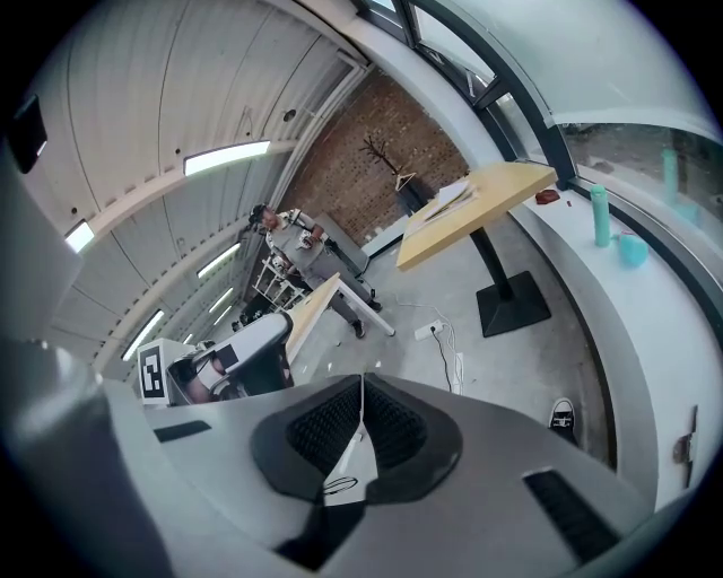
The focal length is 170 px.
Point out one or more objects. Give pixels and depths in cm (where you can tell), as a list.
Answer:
- black-and-white sneaker (563, 416)
- power strip (427, 331): 123.9 cm
- pedestal table (476, 208): 46.8 cm

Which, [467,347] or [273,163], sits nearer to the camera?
[467,347]

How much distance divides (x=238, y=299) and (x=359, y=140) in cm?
626.5

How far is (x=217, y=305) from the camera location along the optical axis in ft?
15.617

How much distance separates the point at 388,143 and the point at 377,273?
222.0 centimetres

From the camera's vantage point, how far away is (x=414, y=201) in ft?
8.375

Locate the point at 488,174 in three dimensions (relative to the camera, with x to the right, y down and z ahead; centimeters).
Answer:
(56.7, -52.2, 57.8)

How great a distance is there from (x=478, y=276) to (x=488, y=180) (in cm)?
88.2

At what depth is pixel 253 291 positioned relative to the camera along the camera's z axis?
18.178 feet

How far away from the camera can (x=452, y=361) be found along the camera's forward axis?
3.046 ft

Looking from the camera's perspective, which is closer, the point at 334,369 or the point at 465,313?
the point at 465,313

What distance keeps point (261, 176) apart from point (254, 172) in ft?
1.178

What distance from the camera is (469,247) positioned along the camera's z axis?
1571 mm

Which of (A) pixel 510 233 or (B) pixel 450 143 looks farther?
(B) pixel 450 143

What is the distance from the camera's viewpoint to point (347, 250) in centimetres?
350.4

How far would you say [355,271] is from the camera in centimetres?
363.2

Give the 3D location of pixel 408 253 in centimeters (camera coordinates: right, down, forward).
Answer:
(17.5, -14.0, 63.4)

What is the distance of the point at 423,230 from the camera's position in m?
0.679
